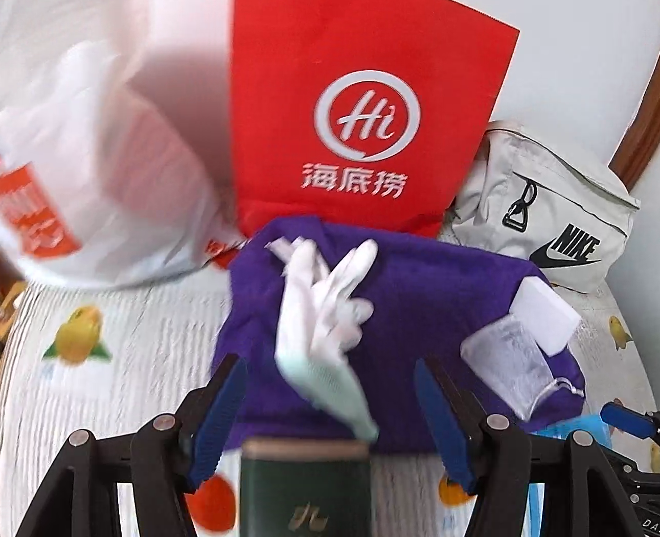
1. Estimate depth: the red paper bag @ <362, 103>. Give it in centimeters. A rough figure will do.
22 cm
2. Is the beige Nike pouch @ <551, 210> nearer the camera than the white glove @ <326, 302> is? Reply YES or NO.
NO
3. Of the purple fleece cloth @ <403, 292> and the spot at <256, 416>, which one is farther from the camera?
the purple fleece cloth @ <403, 292>
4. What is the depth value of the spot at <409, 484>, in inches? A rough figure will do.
8 in
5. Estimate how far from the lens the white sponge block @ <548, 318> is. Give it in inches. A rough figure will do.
11 in
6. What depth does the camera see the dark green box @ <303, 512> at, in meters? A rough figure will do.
0.14 m
